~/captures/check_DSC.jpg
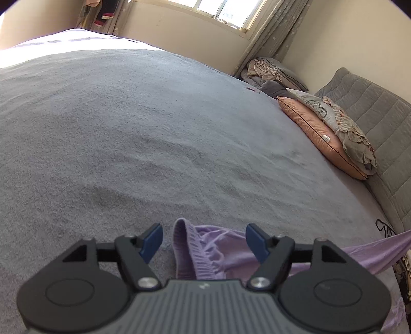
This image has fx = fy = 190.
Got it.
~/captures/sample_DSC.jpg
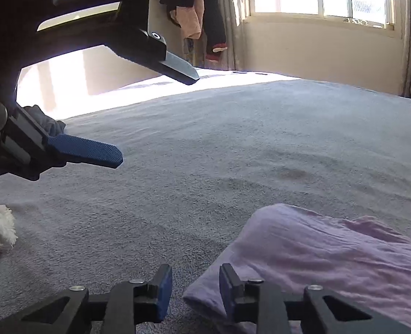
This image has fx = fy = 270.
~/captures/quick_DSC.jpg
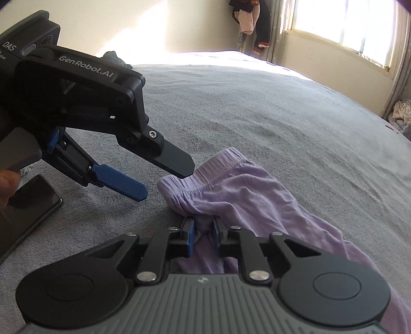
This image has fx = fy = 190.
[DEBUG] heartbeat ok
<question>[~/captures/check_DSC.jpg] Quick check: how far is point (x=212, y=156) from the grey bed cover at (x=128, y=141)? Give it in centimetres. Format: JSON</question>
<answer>{"result_cm": 14.3}</answer>
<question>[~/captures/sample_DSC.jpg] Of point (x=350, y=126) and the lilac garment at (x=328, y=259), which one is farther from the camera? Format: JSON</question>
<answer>{"result": "point (x=350, y=126)"}</answer>
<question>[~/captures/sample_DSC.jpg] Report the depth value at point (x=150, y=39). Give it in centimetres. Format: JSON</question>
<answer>{"result_cm": 12.3}</answer>
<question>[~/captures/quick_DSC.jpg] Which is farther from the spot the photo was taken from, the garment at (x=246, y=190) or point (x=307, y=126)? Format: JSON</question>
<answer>{"result": "point (x=307, y=126)"}</answer>
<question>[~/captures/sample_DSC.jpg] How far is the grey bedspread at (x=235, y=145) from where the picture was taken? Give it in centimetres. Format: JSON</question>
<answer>{"result_cm": 48.2}</answer>
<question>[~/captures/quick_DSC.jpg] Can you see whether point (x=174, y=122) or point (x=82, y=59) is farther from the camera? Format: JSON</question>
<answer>{"result": "point (x=174, y=122)"}</answer>
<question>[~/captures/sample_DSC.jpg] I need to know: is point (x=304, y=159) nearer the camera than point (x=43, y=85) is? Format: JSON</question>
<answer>{"result": true}</answer>
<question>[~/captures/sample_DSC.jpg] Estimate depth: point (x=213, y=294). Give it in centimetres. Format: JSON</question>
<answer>{"result_cm": 15.1}</answer>
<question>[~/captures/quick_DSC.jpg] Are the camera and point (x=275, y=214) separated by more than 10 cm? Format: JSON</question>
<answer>{"result": true}</answer>
